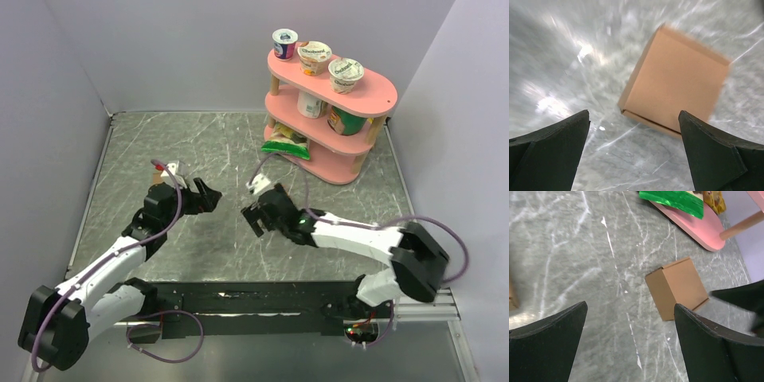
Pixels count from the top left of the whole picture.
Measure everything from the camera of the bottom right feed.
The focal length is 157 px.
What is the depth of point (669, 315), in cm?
33.1
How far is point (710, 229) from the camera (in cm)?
51.1
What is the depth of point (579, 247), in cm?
29.7
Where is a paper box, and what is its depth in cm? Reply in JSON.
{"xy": [676, 288], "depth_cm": 31.4}
